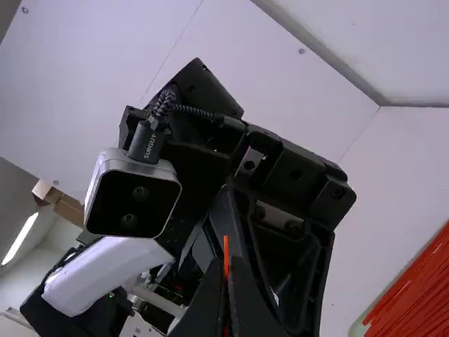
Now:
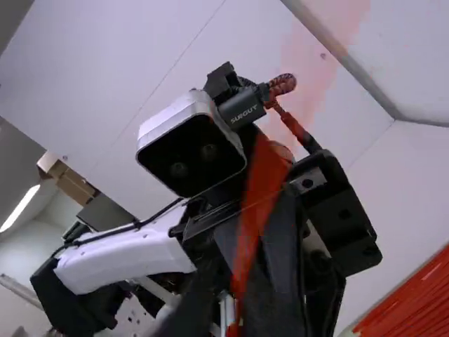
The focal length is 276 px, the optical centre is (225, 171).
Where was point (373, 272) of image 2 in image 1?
[376, 260]
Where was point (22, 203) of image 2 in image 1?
[22, 233]
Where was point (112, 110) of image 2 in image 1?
[98, 130]
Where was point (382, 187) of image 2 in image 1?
[375, 174]
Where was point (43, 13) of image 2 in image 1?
[17, 42]
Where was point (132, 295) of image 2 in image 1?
[135, 313]
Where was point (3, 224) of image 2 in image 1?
[5, 256]
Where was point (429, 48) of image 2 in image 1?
[401, 32]
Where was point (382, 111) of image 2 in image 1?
[367, 99]
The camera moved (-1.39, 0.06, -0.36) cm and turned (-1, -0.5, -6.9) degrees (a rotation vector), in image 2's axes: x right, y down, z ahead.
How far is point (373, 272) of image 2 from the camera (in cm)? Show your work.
Match in image 1: (376, 260)
Lens distortion: small
Without the rotation = (376, 260) rotated by (1, 0.5, 6.9) degrees = (367, 273)
Disparity in x = 367 - 373 = -6 px, too small to triangulate
Depth: about 54.9 cm
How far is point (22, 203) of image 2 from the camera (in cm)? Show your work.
Match in image 1: (22, 233)
Lens distortion: small
Without the rotation = (22, 233) rotated by (1, 0.5, 6.9) degrees = (21, 203)
Disparity in x = 21 - 22 = -1 px, too small to triangulate
Depth: about 390.3 cm
